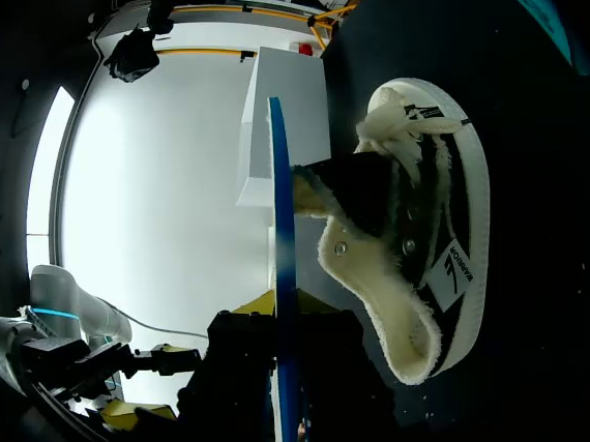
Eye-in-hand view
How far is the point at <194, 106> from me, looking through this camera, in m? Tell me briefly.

I'd estimate 1.38 m.

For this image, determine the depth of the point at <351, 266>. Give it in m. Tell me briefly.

Estimated at 0.16 m.

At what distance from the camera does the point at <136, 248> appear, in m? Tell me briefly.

Looks like 1.24 m.

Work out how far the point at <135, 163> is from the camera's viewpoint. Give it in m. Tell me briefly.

The camera is 1.24 m from the point at <135, 163>.

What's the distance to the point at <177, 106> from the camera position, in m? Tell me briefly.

It's about 1.34 m away.

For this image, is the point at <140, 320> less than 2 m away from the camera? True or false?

True

